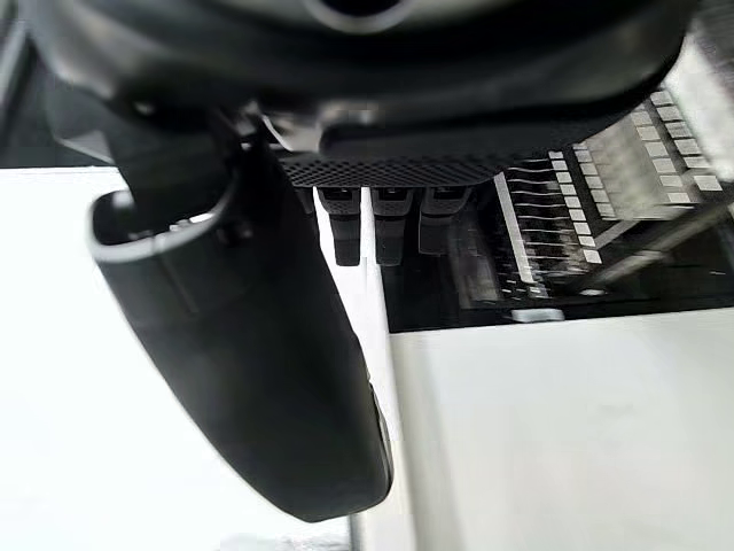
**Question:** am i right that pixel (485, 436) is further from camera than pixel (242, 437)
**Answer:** Yep.

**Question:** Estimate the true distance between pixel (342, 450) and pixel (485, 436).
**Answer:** About 33.5 cm.

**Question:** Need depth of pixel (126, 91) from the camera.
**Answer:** About 4.3 cm.

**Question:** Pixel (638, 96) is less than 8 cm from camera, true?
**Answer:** Yep.

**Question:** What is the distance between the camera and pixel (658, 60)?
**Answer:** About 4.7 cm.

